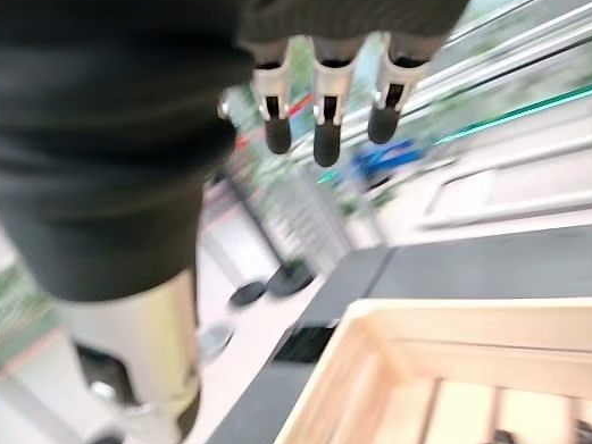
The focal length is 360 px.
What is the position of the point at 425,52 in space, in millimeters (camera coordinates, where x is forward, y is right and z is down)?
(120, 41, -54)

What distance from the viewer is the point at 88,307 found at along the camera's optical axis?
0.077 m

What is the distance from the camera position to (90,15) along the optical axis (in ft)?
0.155

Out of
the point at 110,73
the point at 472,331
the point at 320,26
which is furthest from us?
the point at 472,331

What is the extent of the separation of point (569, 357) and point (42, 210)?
1.221ft

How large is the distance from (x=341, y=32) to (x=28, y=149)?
0.063 metres

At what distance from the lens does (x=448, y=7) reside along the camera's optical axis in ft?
0.256

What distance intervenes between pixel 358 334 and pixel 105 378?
1.083 ft

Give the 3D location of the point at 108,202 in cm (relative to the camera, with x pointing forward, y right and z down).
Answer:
(6.2, -3.3, -0.3)

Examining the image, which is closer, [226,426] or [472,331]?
[472,331]

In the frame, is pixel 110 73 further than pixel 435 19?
No

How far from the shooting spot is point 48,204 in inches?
2.34

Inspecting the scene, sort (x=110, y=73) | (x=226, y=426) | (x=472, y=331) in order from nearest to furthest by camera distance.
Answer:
(x=110, y=73) → (x=472, y=331) → (x=226, y=426)

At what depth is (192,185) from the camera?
71mm

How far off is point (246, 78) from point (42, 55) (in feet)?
0.108

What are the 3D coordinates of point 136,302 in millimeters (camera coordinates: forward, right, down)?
(79, -36, 18)

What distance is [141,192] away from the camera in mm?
63

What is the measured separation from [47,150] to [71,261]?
2.4 centimetres

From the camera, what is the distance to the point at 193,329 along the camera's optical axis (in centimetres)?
9.6

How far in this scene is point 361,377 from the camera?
37.5 centimetres

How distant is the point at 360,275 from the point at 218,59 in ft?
2.228

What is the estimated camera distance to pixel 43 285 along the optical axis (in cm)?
7.4

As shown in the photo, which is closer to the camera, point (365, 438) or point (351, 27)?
point (351, 27)
